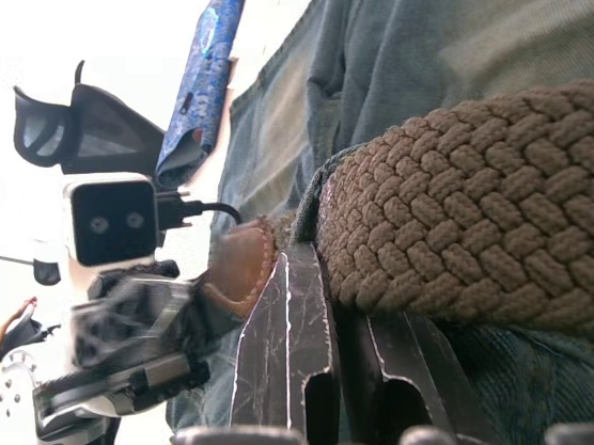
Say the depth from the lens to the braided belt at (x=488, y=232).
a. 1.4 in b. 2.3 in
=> b. 2.3 in
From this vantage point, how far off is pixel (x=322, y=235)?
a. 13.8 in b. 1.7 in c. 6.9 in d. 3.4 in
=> d. 3.4 in
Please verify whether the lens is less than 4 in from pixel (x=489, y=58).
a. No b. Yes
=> a. No
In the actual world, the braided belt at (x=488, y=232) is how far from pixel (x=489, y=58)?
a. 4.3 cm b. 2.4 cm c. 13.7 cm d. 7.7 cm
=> c. 13.7 cm
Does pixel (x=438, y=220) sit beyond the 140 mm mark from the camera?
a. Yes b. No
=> b. No
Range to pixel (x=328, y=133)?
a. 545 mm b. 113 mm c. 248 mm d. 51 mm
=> c. 248 mm
